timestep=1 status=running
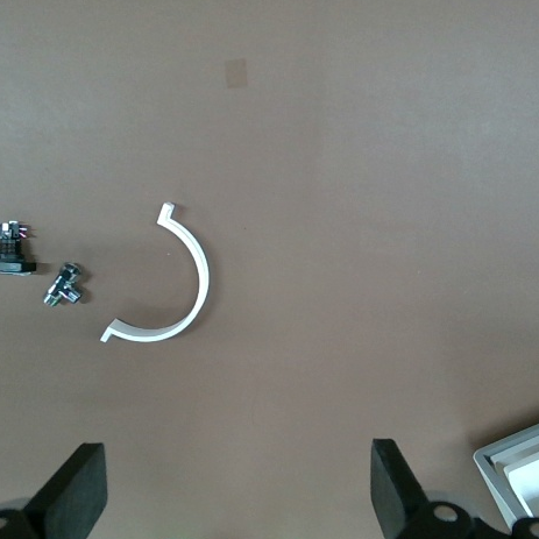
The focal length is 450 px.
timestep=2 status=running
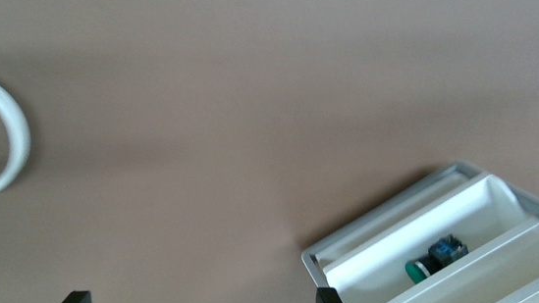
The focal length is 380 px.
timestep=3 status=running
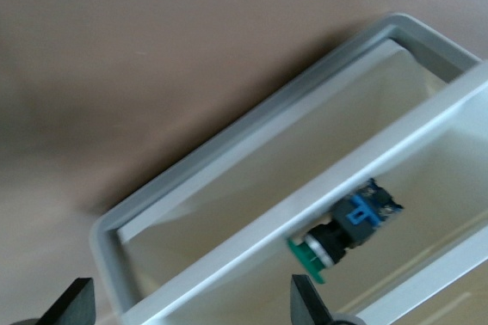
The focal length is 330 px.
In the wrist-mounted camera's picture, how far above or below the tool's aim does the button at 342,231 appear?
0.007 metres up.
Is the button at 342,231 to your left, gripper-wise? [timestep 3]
No.
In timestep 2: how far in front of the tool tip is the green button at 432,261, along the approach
About 0.329 metres.
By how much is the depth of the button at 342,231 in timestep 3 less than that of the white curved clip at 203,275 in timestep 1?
0.321 metres.
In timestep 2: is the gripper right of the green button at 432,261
No.
